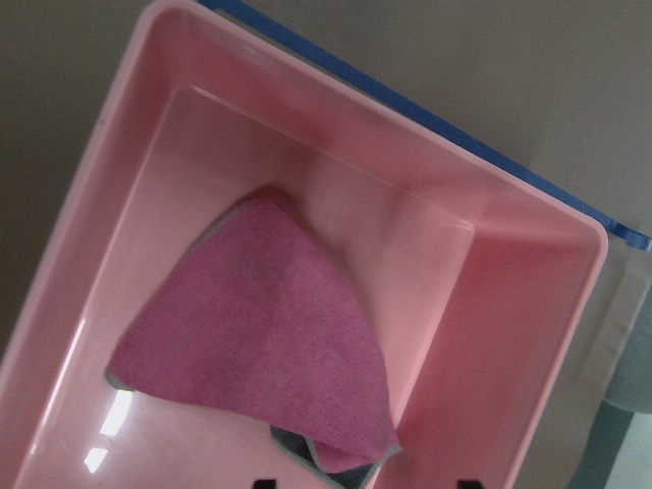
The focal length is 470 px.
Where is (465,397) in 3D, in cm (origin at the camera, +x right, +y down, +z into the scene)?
(8.4, 9.5, 28.9)

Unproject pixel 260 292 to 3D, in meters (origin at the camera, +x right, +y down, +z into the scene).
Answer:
(-0.040, 0.030, 0.280)

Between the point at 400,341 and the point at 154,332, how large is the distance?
0.163m

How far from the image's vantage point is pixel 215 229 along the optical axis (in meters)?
0.279

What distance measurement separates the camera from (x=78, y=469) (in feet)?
0.914

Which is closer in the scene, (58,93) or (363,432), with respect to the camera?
(58,93)

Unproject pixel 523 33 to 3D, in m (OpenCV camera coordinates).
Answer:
(0.138, -0.148, 0.331)

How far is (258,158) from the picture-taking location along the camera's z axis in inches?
11.16

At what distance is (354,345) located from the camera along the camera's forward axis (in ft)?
0.976

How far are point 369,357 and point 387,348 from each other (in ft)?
0.098

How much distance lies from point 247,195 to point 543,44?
9.39 inches

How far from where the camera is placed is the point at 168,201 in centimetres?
27.2

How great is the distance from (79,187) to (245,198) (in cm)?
12.2

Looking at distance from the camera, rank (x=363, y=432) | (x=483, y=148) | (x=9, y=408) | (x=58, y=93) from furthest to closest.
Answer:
1. (x=483, y=148)
2. (x=363, y=432)
3. (x=58, y=93)
4. (x=9, y=408)

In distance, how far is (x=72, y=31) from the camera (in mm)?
253

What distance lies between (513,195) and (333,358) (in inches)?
5.61

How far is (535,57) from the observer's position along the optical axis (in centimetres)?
33.6

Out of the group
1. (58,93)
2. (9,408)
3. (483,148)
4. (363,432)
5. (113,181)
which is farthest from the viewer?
(483,148)

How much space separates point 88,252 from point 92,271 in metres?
0.038

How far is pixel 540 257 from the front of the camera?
10.73 inches

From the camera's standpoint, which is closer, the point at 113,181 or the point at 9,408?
the point at 9,408

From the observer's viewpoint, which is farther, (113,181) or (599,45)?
(599,45)

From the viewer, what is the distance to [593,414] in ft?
1.280
